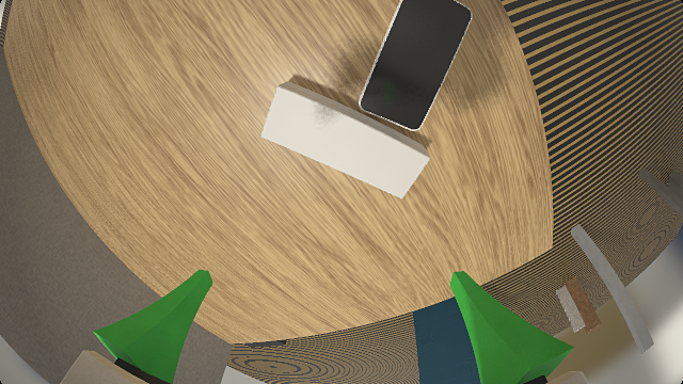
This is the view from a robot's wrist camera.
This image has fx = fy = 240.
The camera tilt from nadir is 33 deg.
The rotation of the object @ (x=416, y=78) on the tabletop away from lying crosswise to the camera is 70 deg.
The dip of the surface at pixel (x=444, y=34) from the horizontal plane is 0 deg.
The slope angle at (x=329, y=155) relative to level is 0 deg.
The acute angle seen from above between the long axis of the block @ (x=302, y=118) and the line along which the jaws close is 27 deg.
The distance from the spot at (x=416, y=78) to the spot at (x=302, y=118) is 4.4 in.
